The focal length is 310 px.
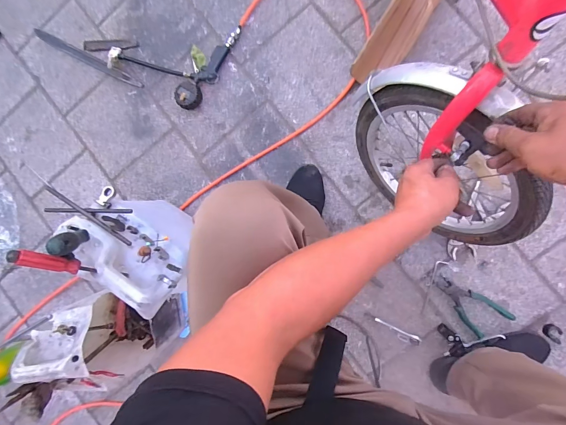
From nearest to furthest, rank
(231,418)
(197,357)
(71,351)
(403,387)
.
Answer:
(231,418), (197,357), (71,351), (403,387)

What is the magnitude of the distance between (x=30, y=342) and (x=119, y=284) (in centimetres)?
27.6

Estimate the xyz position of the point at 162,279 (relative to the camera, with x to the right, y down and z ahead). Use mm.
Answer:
(-222, 123, 570)

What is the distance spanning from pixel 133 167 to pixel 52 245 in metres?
0.491

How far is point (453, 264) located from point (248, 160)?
1.989 feet

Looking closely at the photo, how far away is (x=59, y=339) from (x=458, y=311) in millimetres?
928

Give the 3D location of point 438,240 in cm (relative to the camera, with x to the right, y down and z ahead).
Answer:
(40.1, 7.1, 79.3)

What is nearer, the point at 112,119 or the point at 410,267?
the point at 410,267

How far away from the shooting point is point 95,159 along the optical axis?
2.983ft

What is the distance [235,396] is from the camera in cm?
21.4

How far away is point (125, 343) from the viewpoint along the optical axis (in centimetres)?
85.3

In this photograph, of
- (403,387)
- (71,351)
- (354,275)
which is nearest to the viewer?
(354,275)

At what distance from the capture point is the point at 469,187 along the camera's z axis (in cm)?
76.3

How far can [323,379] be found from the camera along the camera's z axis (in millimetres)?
393

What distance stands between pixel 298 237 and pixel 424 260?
1.749 feet

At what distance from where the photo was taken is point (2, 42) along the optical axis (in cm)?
94.4

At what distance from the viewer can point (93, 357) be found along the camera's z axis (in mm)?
774

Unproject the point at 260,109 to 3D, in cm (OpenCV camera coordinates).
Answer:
(-6.1, -28.2, 84.3)

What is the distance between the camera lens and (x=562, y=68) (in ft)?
2.418

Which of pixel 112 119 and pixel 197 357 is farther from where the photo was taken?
pixel 112 119

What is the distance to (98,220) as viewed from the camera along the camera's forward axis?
1.884 feet

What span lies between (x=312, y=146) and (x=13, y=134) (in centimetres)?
92.2

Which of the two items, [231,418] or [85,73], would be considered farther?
[85,73]
